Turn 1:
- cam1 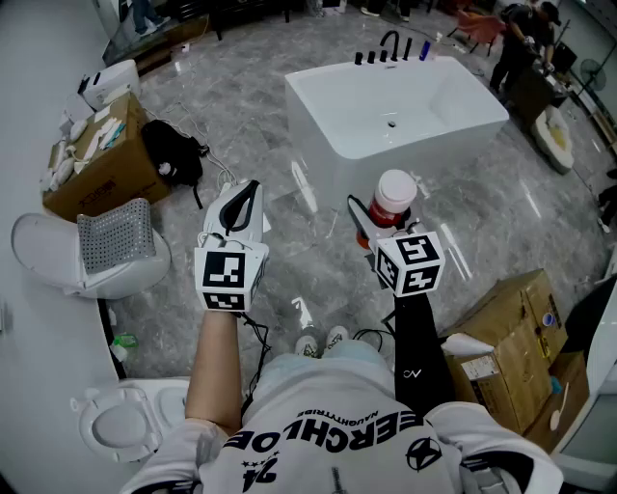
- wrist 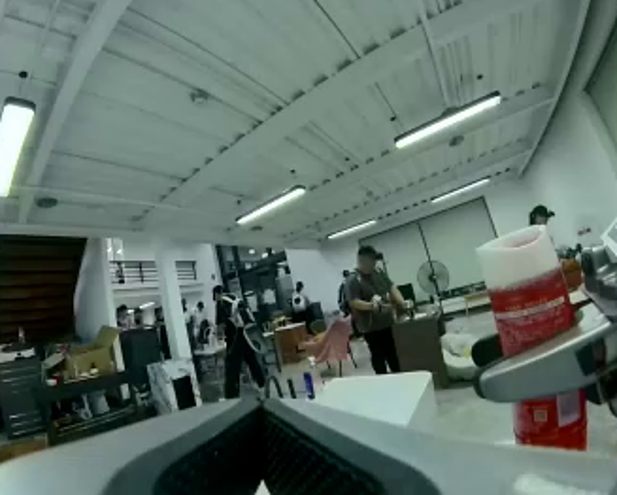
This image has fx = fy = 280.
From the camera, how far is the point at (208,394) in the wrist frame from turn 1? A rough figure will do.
about 383 centimeters

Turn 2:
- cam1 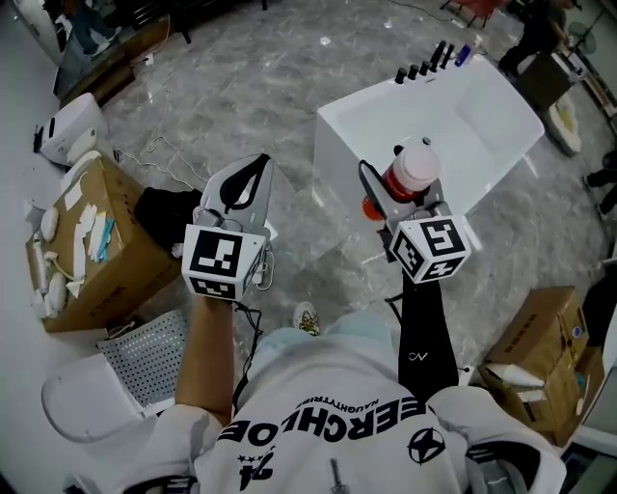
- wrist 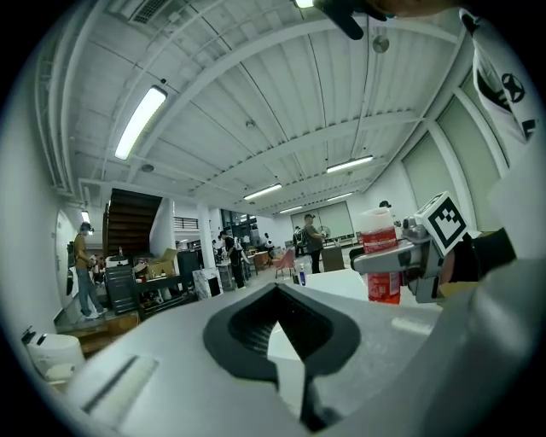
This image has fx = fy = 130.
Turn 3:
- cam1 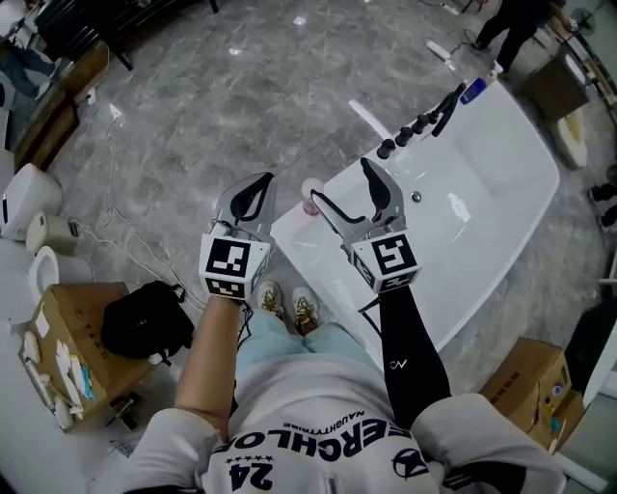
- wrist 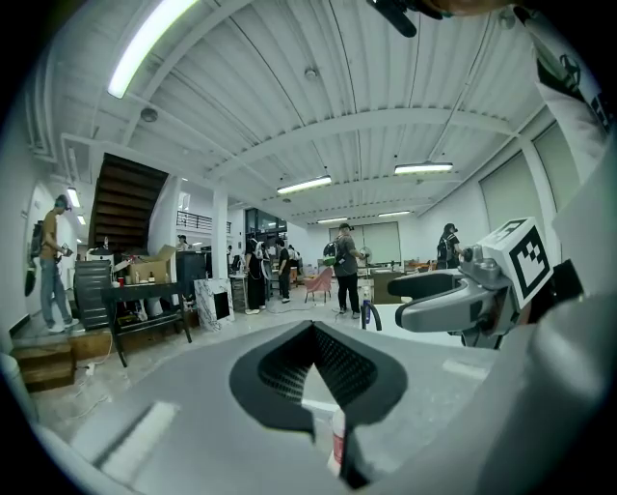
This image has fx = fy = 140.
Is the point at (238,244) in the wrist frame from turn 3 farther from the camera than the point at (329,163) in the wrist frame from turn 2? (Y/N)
Y

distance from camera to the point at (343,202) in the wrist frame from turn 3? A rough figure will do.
about 444 centimeters

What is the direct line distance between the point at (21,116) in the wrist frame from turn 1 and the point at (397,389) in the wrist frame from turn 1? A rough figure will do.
about 273 centimeters

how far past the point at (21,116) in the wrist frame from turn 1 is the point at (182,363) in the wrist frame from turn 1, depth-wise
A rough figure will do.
about 208 centimeters

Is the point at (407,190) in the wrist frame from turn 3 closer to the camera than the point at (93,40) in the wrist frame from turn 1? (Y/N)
N

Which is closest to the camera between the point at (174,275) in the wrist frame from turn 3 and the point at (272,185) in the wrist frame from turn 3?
the point at (174,275) in the wrist frame from turn 3

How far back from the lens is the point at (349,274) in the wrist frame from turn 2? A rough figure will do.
about 146 centimeters

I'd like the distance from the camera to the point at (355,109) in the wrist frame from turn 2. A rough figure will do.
about 147 centimeters

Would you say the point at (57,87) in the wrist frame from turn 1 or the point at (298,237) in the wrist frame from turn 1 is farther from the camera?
the point at (298,237) in the wrist frame from turn 1

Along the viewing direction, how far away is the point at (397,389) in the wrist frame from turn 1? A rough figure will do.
about 162 centimeters

